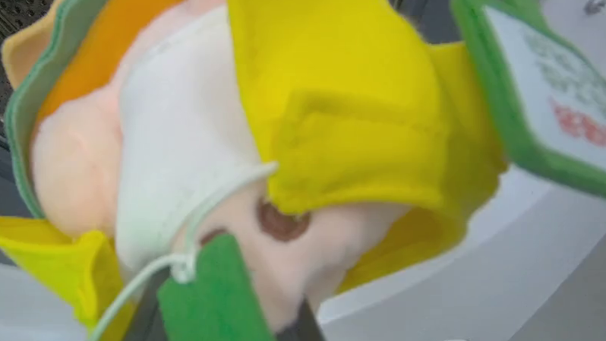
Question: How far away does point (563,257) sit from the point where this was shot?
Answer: 13.5 inches.

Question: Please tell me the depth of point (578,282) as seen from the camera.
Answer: 23.8 inches.

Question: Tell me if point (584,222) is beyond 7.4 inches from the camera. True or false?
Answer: True.

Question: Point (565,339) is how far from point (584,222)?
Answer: 12.9 inches.

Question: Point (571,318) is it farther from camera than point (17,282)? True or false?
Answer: True.

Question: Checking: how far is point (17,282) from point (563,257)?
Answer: 16.9 inches.

